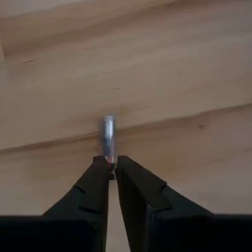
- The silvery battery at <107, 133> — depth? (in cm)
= 15.9
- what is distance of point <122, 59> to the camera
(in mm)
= 161
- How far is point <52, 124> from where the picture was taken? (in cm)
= 15.5
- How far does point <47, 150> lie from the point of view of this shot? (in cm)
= 15.4
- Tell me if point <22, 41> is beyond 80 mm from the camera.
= Yes.
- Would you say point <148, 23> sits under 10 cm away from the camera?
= No.
